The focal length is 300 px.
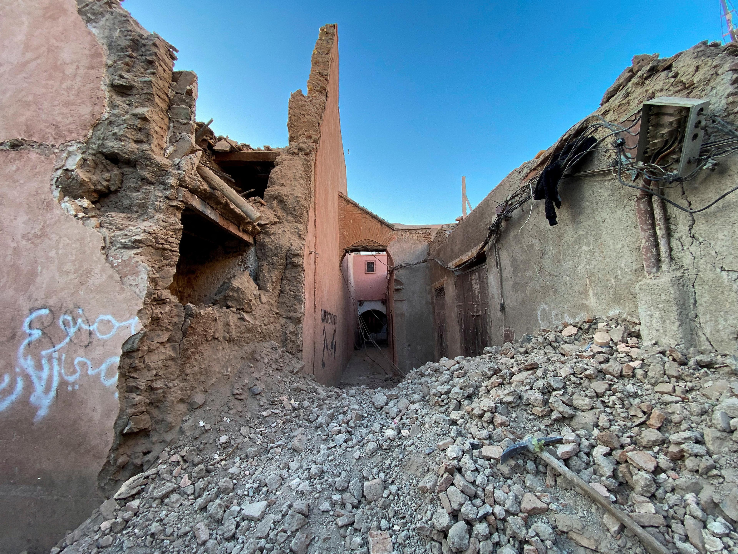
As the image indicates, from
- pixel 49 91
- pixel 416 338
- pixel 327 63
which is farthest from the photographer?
pixel 416 338

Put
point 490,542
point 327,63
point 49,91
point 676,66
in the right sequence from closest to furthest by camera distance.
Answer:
point 490,542 → point 676,66 → point 49,91 → point 327,63

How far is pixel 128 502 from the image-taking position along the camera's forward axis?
2.11m

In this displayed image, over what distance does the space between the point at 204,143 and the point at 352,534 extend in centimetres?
529

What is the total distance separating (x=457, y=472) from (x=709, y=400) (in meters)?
1.52

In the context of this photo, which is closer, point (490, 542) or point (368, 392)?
point (490, 542)

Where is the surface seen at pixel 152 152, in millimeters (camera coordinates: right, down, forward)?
(-2030, -1169, 2846)

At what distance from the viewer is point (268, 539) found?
5.81 feet

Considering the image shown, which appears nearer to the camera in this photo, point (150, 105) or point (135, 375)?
point (135, 375)

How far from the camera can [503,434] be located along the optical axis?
2088 millimetres

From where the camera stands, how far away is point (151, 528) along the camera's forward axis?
6.31ft

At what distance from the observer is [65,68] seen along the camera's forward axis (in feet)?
9.11

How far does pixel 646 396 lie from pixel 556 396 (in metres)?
0.50

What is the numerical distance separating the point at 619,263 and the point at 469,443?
1988 mm

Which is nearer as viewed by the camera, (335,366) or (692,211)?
(692,211)

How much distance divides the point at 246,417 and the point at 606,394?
296 centimetres

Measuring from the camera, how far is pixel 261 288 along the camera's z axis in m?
3.89

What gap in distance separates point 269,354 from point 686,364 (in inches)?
145

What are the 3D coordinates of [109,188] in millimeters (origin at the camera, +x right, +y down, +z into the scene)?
(-2378, -809, 2775)

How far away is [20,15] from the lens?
2768mm

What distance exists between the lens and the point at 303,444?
257cm

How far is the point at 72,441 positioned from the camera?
2.26 meters

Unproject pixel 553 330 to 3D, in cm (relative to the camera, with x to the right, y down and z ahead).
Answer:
(191, 56, 313)
